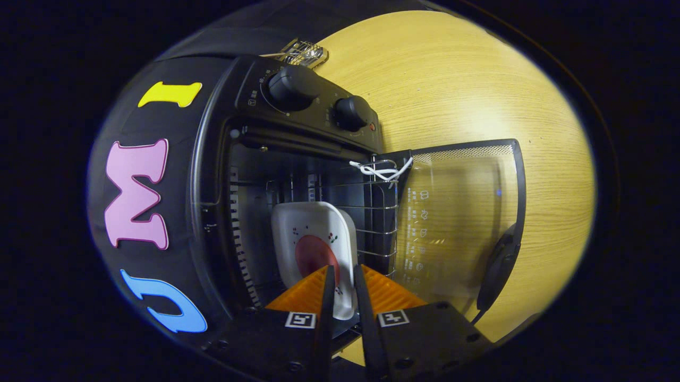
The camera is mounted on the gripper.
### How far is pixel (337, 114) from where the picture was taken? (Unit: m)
0.129m.

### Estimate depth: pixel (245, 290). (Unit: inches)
3.0in.

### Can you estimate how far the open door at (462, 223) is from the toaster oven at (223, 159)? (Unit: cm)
20.4cm.

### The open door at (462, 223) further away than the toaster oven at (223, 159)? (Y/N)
Y.

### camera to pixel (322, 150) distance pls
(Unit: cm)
12.8cm.

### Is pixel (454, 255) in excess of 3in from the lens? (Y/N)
Y.

